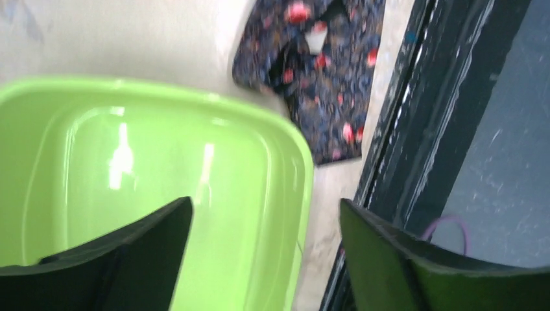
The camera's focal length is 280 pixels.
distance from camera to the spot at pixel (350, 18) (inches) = 11.8
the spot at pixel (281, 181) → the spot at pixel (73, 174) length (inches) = 9.1
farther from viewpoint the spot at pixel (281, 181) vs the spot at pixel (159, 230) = spot at pixel (281, 181)
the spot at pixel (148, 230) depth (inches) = 3.8
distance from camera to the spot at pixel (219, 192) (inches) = 13.2
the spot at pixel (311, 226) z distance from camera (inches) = 14.4
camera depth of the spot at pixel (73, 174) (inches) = 12.0
